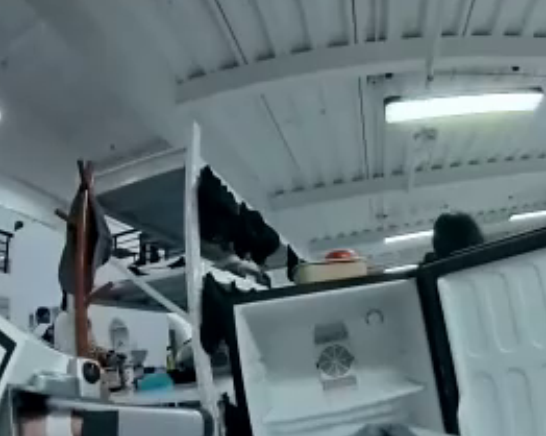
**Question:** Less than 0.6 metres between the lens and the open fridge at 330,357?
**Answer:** no

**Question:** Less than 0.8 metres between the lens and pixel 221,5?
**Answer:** no

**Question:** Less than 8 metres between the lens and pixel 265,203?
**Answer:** yes

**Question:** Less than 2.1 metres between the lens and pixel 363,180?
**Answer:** no

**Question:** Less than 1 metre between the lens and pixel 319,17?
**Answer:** no

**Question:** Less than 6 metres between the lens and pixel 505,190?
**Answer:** yes

